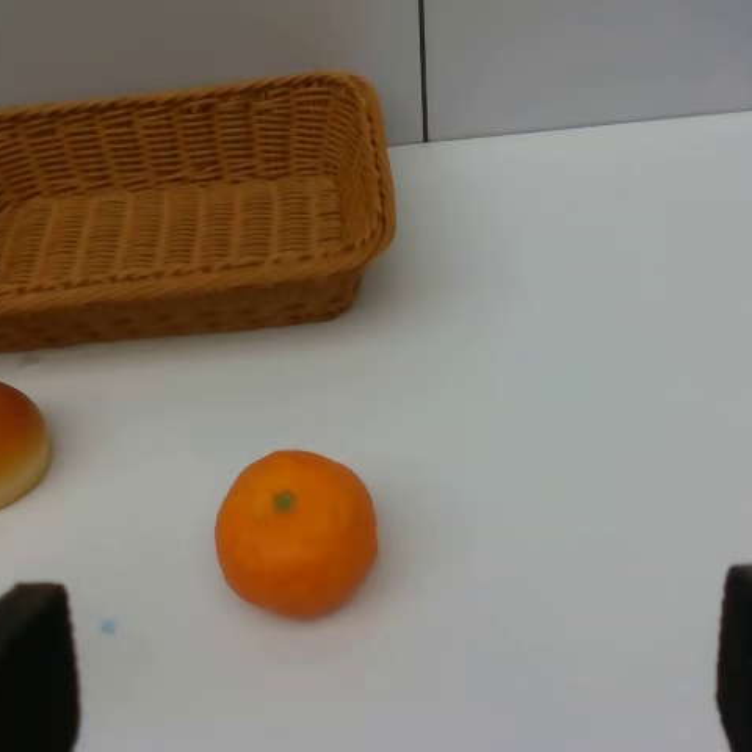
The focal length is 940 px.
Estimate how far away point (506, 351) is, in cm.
52.4
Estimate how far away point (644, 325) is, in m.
0.528
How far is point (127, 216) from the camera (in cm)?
62.3
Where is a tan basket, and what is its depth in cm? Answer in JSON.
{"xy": [220, 207], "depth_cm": 62.3}
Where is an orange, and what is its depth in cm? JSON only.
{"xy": [296, 541], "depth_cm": 39.4}
